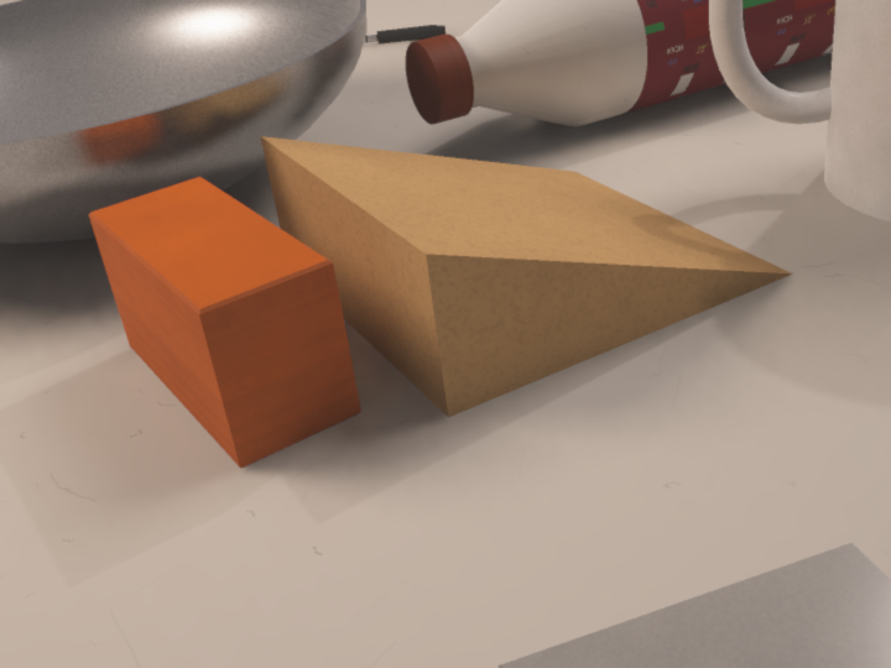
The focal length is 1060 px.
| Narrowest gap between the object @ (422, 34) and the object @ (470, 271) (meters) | 0.206 |
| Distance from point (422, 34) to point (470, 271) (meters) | 0.342 |
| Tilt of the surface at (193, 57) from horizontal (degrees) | 38 |
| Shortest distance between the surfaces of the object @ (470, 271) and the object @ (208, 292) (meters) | 0.016 |
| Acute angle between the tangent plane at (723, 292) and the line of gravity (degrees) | 0 |
